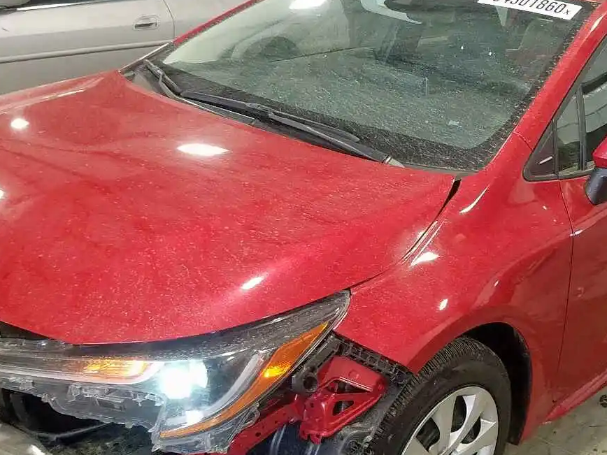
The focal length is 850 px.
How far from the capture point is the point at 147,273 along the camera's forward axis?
64.3 inches

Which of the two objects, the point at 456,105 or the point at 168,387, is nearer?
the point at 168,387

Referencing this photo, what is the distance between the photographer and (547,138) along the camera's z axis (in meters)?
2.05

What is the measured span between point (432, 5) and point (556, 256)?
2.96ft

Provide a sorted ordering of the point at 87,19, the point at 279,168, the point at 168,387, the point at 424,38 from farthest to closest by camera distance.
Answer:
the point at 87,19, the point at 424,38, the point at 279,168, the point at 168,387

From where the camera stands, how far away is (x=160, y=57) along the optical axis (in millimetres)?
2795

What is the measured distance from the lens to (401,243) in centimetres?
177

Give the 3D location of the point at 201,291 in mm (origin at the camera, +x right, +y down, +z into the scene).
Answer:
(-187, 119, 1601)

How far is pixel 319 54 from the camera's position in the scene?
253 centimetres

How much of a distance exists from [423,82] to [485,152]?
38 centimetres

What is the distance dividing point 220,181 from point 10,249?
456 mm

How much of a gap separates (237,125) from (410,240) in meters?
0.65

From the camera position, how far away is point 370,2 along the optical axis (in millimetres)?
2626

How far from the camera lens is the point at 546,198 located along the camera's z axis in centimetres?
201

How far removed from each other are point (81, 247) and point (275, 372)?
457 mm

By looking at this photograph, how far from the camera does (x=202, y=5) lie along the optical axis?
497cm

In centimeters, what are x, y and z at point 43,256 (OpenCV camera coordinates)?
(-50, 6, 169)

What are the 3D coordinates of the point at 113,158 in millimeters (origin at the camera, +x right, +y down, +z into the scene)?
(-438, -160, 2038)

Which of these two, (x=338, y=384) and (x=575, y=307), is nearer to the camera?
(x=338, y=384)

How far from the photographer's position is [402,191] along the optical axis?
1.88 m

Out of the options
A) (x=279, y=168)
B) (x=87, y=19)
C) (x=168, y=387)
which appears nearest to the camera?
(x=168, y=387)

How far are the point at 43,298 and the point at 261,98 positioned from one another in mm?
943

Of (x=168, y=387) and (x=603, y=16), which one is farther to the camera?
(x=603, y=16)
